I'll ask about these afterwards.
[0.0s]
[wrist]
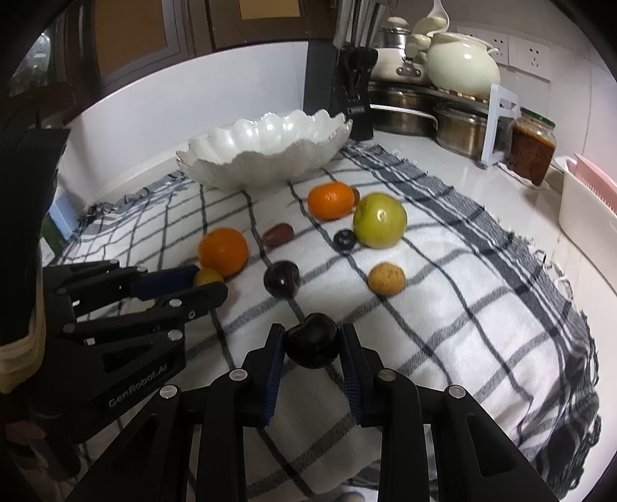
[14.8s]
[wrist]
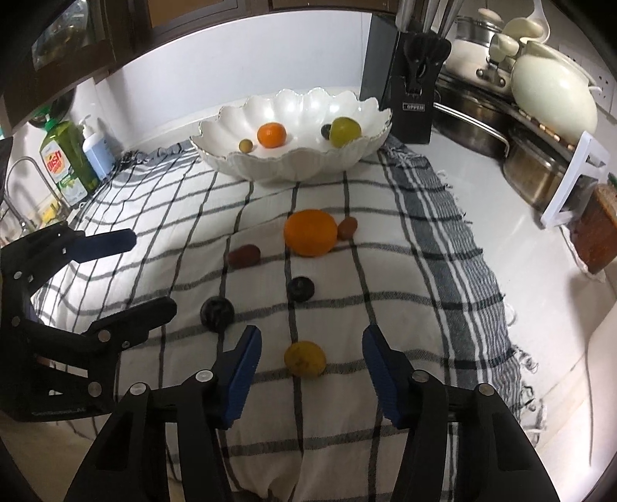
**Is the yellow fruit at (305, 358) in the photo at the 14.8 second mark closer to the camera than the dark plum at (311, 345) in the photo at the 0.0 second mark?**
No.

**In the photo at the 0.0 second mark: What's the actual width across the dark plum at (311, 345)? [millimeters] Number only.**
29

